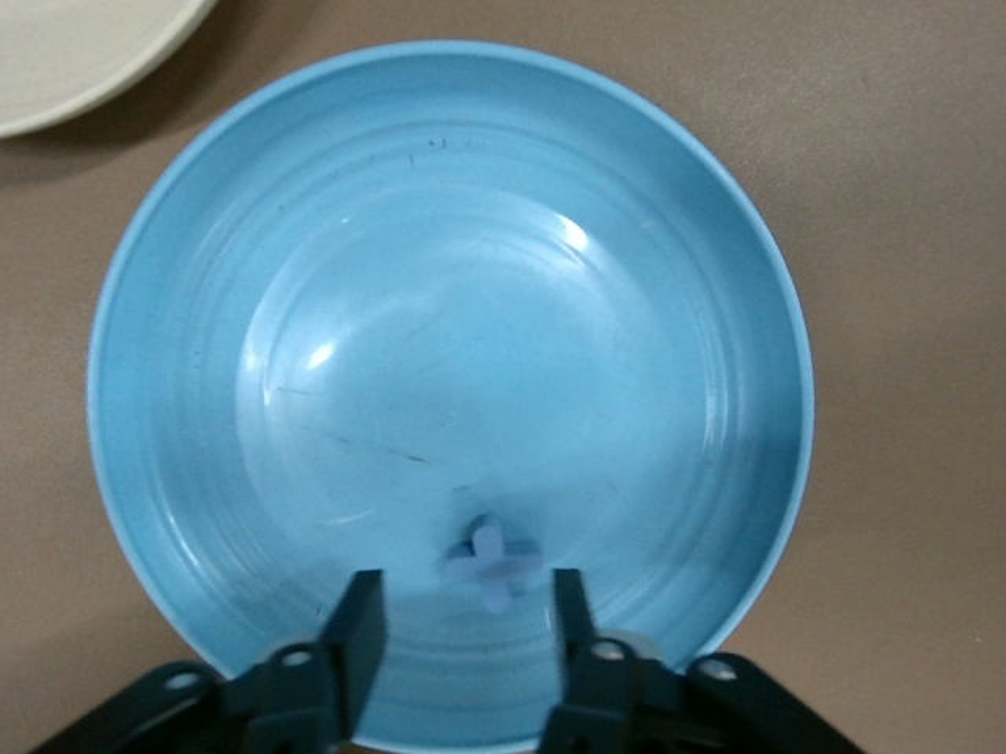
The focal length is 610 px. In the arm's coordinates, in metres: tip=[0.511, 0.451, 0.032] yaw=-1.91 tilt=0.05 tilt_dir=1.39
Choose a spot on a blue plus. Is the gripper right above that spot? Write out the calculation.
Blue plus: at (492, 558)
Spot straight below the gripper: (474, 562)
Error right in the image ~ 0.006 m
Error up in the image ~ 0.002 m
Image right, in the arm's axes = (cos(yaw), sin(yaw)) = (cos(-1.91), sin(-1.91)) = (-0.333, -0.943)
Image up, in the arm's axes = (-sin(yaw), cos(yaw)) = (0.943, -0.333)
Move = error right * image right + error up * image up = 0.006 * (-0.333, -0.943) + 0.002 * (0.943, -0.333) = (0.000, -0.006) m
Target = tip + move = (0.511, 0.451) + (0.000, -0.006) = (0.511, 0.445) m
Length of the move = sqrt(0.000**2 + (-0.006)**2) = 0.006 m
Lined up (within 0.02 m)? 0.006 < 0.02, so yes
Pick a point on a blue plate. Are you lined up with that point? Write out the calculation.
Blue plate: at (458, 281)
Spot straight below the gripper: (474, 562)
Error right in the image ~ -0.003 m
Error up in the image ~ 0.086 m
Image right, in the arm's axes = (cos(yaw), sin(yaw)) = (cos(-1.91), sin(-1.91)) = (-0.333, -0.943)
Image up, in the arm's axes = (-sin(yaw), cos(yaw)) = (0.943, -0.333)
Move = error right * image right + error up * image up = -0.003 * (-0.333, -0.943) + 0.086 * (0.943, -0.333) = (0.082, -0.026) m
Target = tip + move = (0.511, 0.451) + (0.082, -0.026) = (0.593, 0.425) m
Length of the move = sqrt(0.082**2 + (-0.026)**2) = 0.086 m
Lined up (within 0.02 m)? 0.086 >= 0.02, so no
